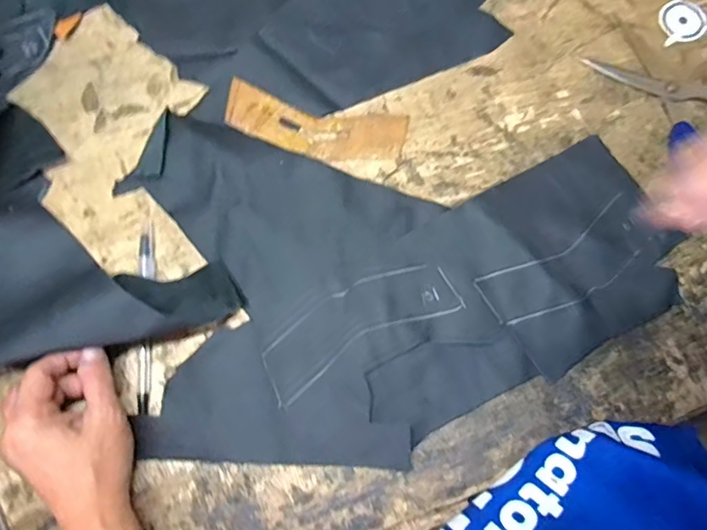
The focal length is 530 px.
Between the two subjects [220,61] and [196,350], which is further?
[220,61]

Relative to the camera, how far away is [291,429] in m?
0.371

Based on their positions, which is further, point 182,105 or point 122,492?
point 182,105

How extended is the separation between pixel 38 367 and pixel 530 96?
413 mm

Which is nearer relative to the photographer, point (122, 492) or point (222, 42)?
point (122, 492)

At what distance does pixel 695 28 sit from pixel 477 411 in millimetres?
373

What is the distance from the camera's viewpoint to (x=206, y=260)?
40.4 cm

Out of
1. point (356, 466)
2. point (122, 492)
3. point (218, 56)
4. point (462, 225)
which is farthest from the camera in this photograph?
point (218, 56)

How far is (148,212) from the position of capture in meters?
0.416

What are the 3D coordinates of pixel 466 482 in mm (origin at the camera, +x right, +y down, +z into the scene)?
(78, 149, 363)

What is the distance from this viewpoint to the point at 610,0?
454 millimetres

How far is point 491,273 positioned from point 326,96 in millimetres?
195

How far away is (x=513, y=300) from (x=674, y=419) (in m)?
0.138

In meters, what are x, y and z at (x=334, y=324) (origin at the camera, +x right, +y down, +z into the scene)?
(-0.013, 0.044, 0.388)

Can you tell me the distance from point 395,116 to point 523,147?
10.6 cm

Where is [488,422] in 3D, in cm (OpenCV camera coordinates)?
(9.5, 11.1, 37.1)

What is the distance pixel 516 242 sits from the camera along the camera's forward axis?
39.8 cm

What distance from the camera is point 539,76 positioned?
439 millimetres

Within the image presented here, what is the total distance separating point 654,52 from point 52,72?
505 mm

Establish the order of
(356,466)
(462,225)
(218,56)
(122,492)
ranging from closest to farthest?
(122,492) → (356,466) → (462,225) → (218,56)

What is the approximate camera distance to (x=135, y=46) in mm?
453

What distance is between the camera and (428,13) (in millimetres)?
439

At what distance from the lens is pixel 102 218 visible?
41.7 centimetres
